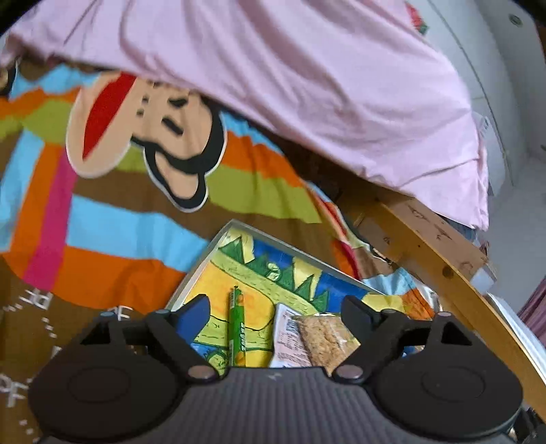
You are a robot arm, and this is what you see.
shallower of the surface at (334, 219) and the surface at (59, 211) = surface at (59, 211)
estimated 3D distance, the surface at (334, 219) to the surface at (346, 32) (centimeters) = 47.0
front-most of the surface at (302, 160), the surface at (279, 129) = surface at (279, 129)
